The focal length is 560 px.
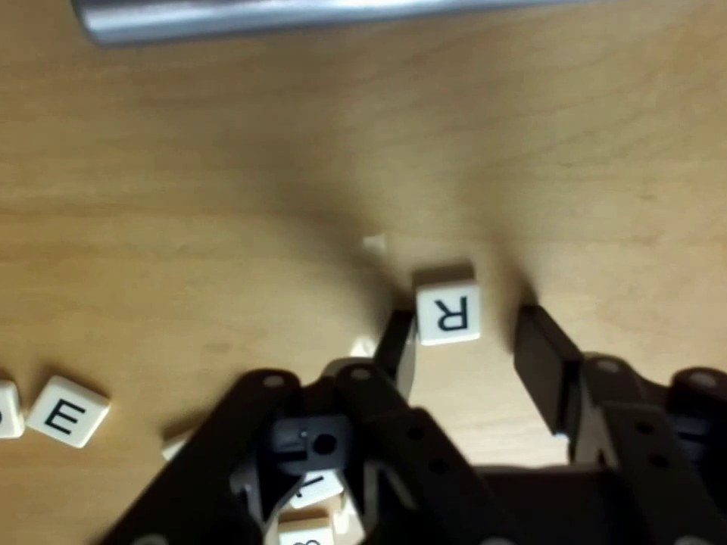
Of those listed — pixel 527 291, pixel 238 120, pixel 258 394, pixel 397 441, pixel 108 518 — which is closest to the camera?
pixel 397 441

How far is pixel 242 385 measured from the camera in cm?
11.9

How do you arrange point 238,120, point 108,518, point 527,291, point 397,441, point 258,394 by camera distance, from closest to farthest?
1. point 397,441
2. point 258,394
3. point 238,120
4. point 527,291
5. point 108,518

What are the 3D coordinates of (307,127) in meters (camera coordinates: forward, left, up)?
(0.139, 0.014, 0.036)

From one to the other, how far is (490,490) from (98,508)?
156mm

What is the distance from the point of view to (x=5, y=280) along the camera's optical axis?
0.149 m

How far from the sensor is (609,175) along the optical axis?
15.1 cm

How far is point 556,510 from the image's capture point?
0.283 ft

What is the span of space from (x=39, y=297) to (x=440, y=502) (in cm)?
12.7

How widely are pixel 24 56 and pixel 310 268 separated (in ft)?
0.274

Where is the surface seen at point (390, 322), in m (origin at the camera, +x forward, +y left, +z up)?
(0.156, -0.008, -0.014)

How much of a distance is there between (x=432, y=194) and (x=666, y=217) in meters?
0.068

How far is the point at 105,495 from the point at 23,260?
0.084 meters

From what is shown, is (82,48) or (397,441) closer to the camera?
(397,441)

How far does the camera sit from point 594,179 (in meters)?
0.151

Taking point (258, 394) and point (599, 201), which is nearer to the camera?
point (258, 394)

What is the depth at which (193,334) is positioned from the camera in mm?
161

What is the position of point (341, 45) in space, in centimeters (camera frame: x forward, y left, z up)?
(13.2, 0.5, 5.4)

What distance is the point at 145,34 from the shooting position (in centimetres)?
11.1

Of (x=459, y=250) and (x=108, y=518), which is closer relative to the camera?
(x=459, y=250)

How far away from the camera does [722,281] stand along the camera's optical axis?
0.167 metres

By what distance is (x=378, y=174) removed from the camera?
146 millimetres
